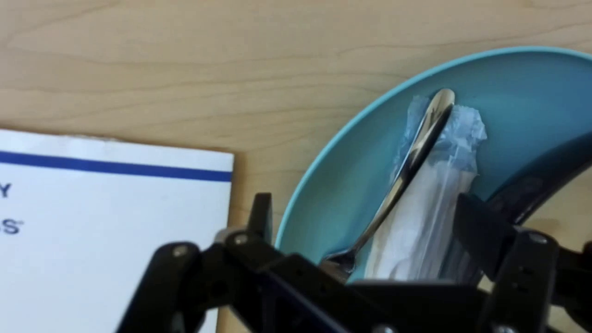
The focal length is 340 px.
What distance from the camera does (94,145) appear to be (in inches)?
6.57

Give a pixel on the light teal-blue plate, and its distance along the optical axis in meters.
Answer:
(333, 194), 0.197 meters

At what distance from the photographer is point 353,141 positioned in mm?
180

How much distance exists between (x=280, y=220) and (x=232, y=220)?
0.093ft

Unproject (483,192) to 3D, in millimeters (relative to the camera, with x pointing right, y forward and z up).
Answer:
(114, 208, -15)

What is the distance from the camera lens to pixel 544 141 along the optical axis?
200 mm

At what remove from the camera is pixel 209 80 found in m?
0.167

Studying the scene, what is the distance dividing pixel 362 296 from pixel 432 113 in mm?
125

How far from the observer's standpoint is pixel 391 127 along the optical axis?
0.182 m

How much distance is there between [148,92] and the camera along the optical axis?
0.165m

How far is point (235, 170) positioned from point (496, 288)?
13.6 centimetres

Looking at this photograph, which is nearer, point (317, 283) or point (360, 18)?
point (317, 283)

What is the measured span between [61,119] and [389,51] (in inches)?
6.52

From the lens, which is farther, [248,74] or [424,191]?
[424,191]

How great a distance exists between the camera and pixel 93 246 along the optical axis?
0.188 meters

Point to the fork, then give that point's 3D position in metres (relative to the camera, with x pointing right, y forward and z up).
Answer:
(409, 169), at (0.062, 0.188, -0.001)

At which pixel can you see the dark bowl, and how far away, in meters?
(527,189), 0.147 meters

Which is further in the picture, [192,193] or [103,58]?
[192,193]

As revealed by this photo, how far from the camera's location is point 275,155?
0.187 m

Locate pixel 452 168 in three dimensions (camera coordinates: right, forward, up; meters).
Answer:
(0.086, 0.190, 0.000)
